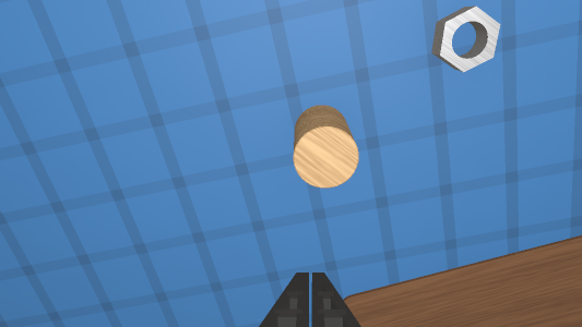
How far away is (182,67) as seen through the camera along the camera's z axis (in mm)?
260

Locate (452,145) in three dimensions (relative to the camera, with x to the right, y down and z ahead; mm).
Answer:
(112, -12, 275)

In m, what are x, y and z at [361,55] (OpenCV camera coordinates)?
(0.045, -0.069, 0.255)

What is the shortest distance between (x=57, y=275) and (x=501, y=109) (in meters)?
0.353

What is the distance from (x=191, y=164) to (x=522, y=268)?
0.264 m

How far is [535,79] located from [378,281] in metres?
0.183

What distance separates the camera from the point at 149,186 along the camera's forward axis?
0.290 meters

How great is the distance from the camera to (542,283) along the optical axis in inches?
12.20

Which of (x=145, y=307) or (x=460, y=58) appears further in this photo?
(x=145, y=307)

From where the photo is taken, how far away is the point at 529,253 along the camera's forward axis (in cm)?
30.0

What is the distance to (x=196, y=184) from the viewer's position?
0.948 feet

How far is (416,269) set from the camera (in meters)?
0.311

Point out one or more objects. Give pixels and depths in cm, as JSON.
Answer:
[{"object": "cylinder", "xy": [324, 147], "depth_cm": 21.8}, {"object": "nut", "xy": [480, 45], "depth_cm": 24.2}]

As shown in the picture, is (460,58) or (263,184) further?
(263,184)

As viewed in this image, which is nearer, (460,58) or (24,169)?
(460,58)

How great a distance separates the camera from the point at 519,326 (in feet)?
1.066

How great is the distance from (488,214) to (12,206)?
1.152ft

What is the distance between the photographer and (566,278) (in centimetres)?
30.8
